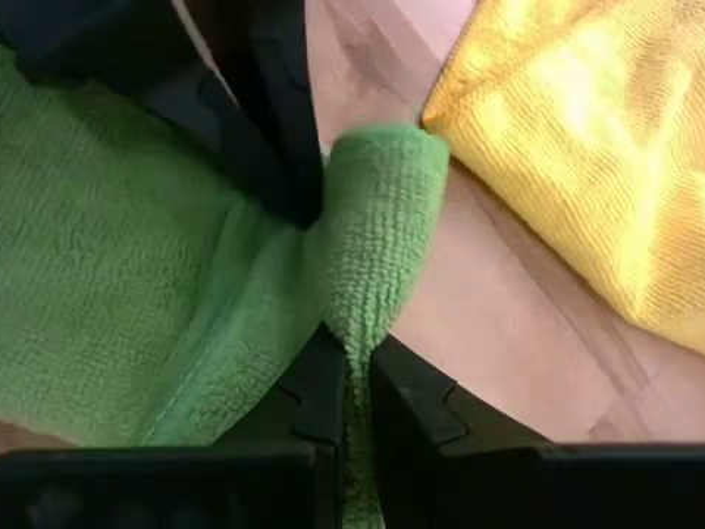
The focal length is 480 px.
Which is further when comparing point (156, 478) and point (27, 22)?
point (27, 22)

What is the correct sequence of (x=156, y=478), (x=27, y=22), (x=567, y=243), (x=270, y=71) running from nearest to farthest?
(x=156, y=478)
(x=27, y=22)
(x=270, y=71)
(x=567, y=243)

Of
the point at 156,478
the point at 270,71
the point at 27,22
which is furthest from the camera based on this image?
the point at 270,71

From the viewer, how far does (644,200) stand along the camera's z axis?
174 mm

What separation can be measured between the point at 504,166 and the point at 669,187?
0.239 ft

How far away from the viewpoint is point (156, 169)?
13.0 centimetres

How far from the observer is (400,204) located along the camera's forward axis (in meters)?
0.102

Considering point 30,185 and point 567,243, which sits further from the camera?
point 567,243

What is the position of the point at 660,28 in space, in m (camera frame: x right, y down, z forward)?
(0.119, -0.092, 0.194)

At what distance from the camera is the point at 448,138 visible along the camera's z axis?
0.536ft

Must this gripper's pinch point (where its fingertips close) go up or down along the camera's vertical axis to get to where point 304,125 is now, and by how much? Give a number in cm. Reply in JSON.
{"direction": "up", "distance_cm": 5.3}

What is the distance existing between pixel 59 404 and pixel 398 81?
0.147 m

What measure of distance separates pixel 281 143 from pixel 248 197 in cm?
2.4

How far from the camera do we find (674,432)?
0.617 feet

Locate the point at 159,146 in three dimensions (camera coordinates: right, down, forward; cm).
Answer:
(-5.5, -3.4, 13.2)

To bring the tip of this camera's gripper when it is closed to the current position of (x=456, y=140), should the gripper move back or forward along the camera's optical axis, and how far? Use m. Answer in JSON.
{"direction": "forward", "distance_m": 0.053}

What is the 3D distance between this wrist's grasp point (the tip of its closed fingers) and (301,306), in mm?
18

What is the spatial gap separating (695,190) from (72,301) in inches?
8.54

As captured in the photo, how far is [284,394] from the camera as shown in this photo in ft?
0.228

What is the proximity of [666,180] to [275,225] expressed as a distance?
0.150 m

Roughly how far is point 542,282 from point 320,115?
0.100 meters

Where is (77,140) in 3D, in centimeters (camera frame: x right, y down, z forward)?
(-7.5, -3.4, 12.5)

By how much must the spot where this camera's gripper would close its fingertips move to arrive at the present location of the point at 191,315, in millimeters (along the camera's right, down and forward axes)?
(-47, -4, 20)

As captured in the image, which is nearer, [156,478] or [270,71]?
[156,478]

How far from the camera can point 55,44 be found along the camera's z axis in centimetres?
7.7

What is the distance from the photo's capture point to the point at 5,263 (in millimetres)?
115

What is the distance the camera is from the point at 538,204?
0.547 ft
